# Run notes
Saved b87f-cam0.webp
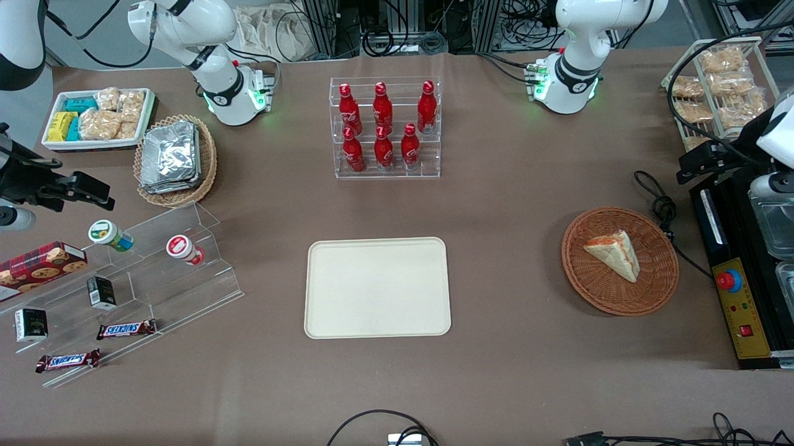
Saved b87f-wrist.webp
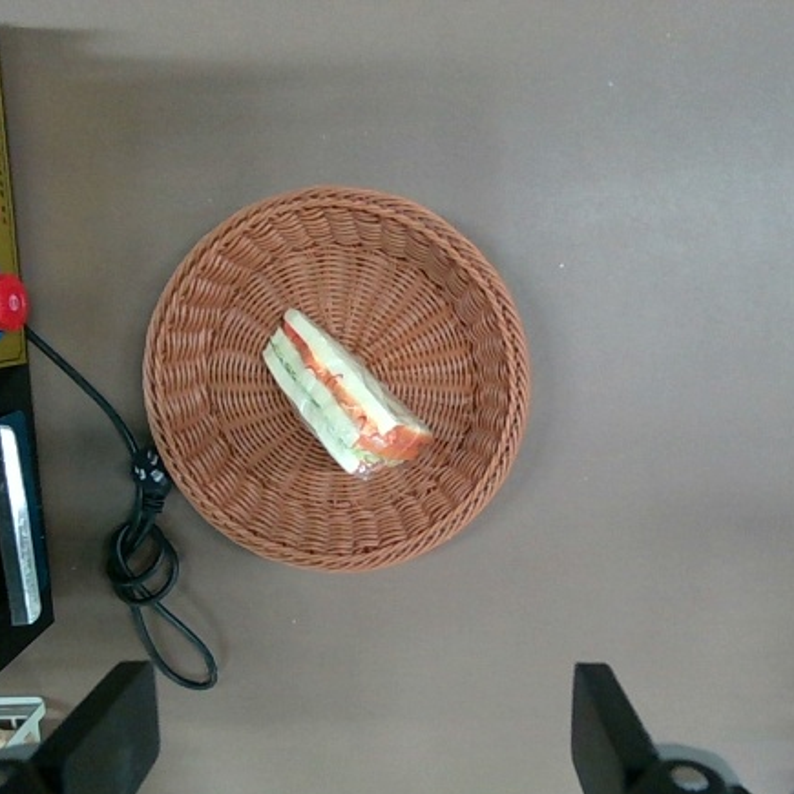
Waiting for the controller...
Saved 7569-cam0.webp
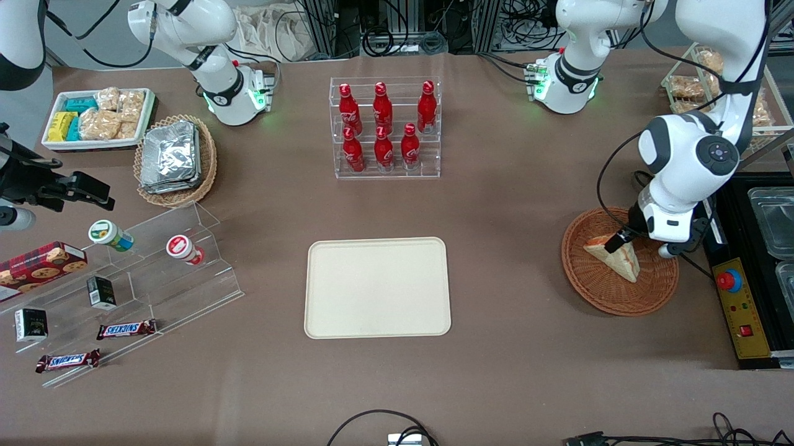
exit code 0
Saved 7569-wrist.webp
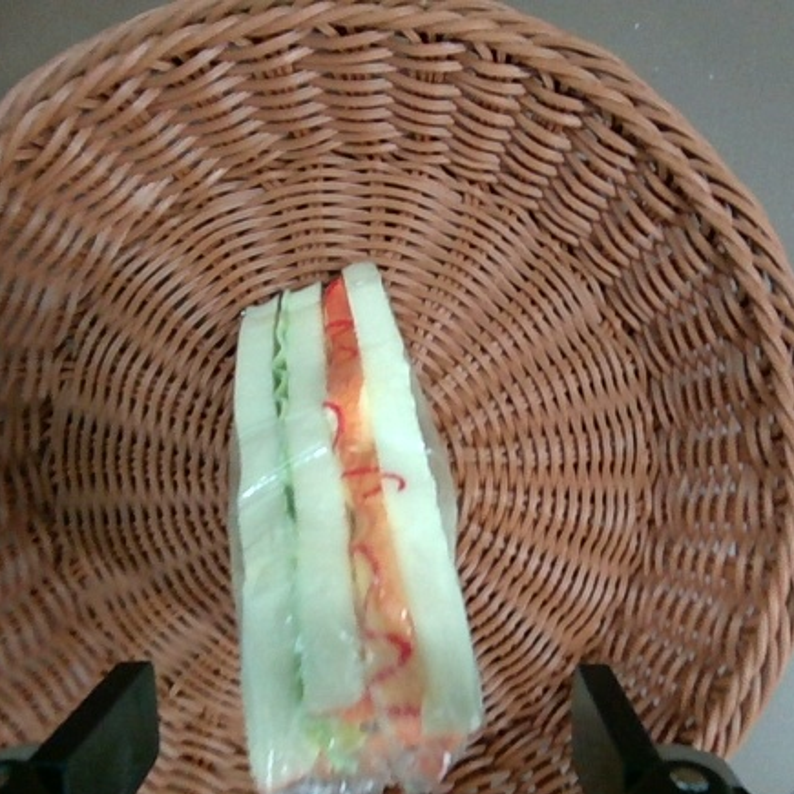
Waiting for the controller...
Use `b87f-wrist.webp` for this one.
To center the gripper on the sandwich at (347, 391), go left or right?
The sandwich at (347, 391)? left.
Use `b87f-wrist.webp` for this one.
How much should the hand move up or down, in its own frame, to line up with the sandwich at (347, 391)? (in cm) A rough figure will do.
Target offset 4 cm up.
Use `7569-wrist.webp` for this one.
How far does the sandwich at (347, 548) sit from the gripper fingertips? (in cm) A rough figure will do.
It measures 3 cm.
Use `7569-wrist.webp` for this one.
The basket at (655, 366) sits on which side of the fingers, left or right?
That's right.
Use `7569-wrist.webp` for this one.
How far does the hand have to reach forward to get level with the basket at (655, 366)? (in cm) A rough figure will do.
Roughly 10 cm.
